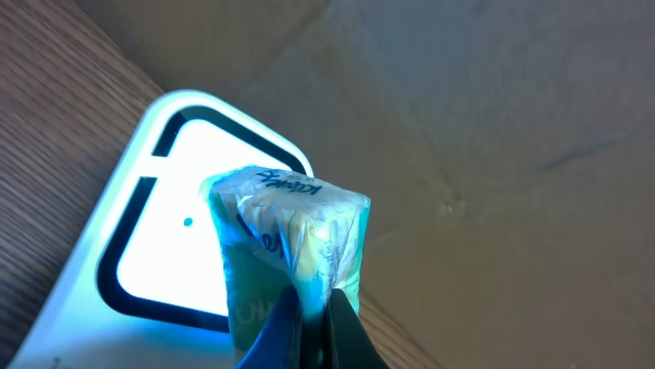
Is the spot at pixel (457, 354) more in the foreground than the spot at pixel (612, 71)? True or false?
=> False.
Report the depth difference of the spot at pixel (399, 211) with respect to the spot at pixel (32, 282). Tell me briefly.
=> Close to 3.7 inches.
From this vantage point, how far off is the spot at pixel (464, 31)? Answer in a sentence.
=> It's roughly 6.4 inches from the lens.
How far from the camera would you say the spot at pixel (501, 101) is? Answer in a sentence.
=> It's about 6.8 inches away.
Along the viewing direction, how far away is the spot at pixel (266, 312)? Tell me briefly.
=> Approximately 3.9 inches.
